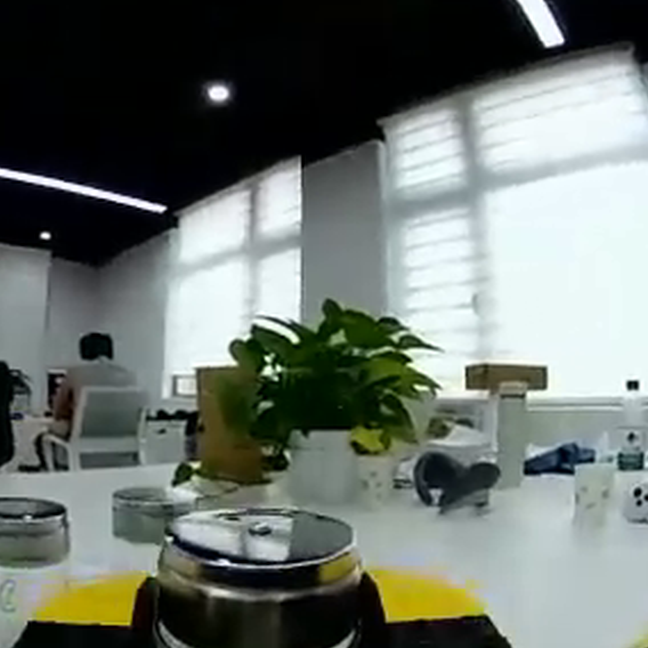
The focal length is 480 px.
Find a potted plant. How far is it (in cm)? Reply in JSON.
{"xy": [334, 382], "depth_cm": 81.0}
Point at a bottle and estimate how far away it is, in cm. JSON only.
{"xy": [635, 416], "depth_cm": 75.6}
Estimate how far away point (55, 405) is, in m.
2.592
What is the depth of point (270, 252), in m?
3.378
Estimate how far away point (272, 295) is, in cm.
333.1
